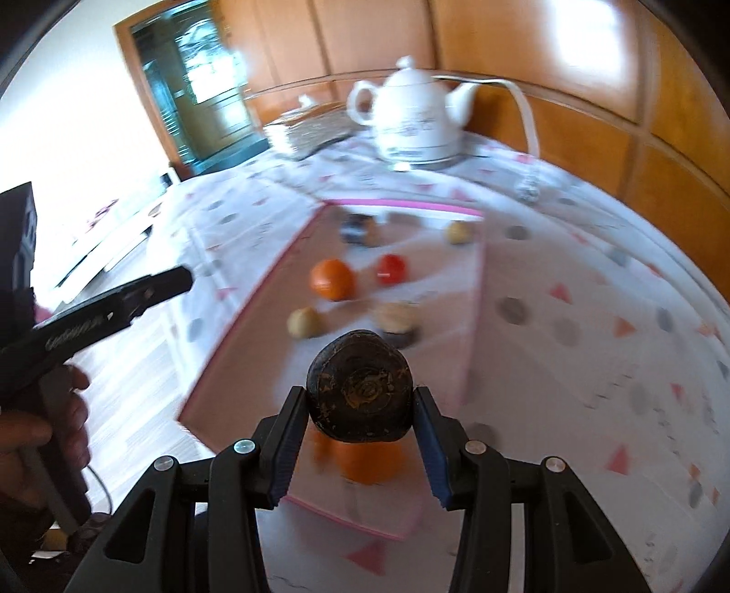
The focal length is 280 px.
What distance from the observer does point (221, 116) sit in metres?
2.86

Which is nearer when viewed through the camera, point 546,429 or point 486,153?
point 546,429

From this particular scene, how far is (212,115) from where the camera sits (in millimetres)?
2774

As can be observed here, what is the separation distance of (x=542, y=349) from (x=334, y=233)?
0.26 m

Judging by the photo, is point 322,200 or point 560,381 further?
point 322,200

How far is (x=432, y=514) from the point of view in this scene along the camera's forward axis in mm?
143

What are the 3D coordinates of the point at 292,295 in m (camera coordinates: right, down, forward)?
(-0.066, -0.023, 0.272)

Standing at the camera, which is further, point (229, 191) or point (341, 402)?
point (229, 191)

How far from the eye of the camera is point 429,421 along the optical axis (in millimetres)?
92

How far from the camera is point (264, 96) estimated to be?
91.1 cm

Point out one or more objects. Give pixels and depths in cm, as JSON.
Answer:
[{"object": "dark round fruit", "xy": [359, 392], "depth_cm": 10.9}]

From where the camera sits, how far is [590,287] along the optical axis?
21.9 cm

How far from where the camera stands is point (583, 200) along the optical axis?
0.29 metres

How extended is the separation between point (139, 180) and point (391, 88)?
7.765 feet

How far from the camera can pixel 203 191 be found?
0.56 metres

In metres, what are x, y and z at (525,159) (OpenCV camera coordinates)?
(0.274, -0.262, 0.345)

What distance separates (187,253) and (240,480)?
434mm

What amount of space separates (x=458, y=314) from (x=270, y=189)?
426 mm
